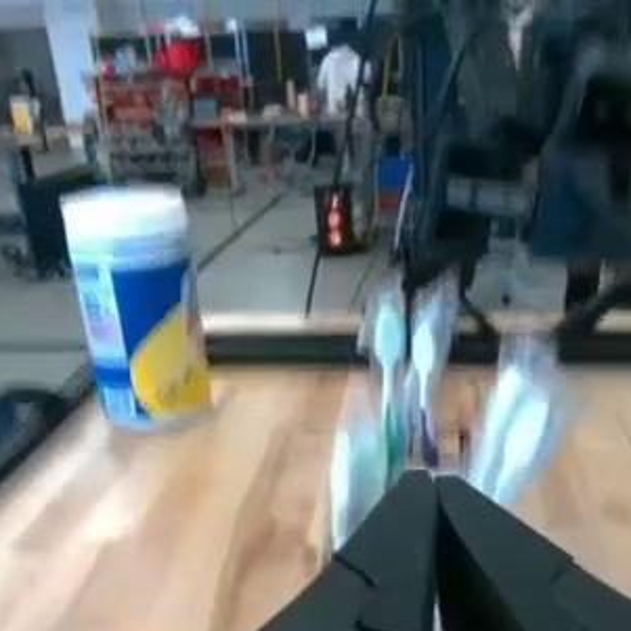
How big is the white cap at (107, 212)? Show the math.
Real size ~ 10.3 cm
Edge pixels: (64, 215), (183, 209)
Size in pixels = sqrt((183 - 64)**2 + (215 - 209)**2) = 119 px
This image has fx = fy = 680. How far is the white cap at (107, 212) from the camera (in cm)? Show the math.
Depth = focal length * real size / size in pixels = 680 * 10.3 / 119 = 58.9 cm
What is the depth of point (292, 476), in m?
0.593
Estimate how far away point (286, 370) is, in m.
0.788
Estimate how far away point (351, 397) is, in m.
0.723
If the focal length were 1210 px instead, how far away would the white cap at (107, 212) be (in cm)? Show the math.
Depth = focal length * real size / size in pixels = 1210 * 10.3 / 119 = 104.7 cm
